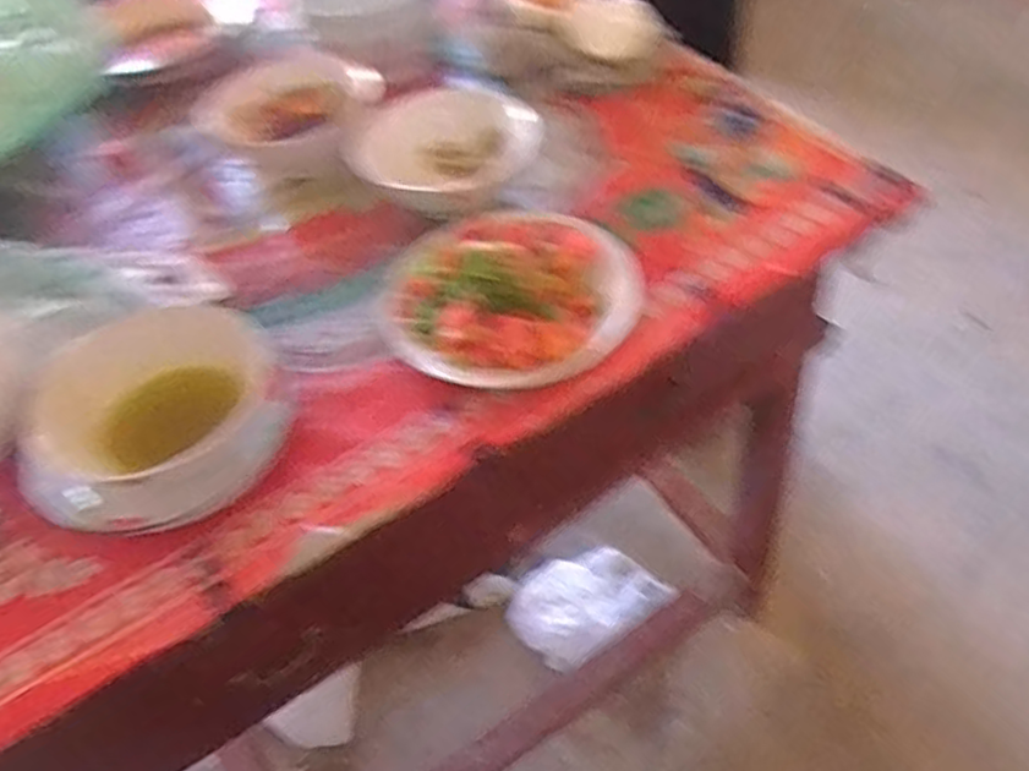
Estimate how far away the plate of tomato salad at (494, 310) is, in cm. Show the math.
Edges: (378, 300), (646, 300)
Physical span ≈ 21.7 cm
Span in the image = 646 - 378 = 268 px
Focal length ≈ 810 px
Distance = focal length * physical span / span in the image = 810 * 21.7 / 268 = 65.6 cm
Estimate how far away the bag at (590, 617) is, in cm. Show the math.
Edges: (523, 644), (637, 562)
Physical span ≈ 24.7 cm
Span in the image = sqrt((637 - 523)^2 + (644 - 562)^2) = 140 px
Distance = focal length * physical span / span in the image = 810 * 24.7 / 140 = 142.9 cm
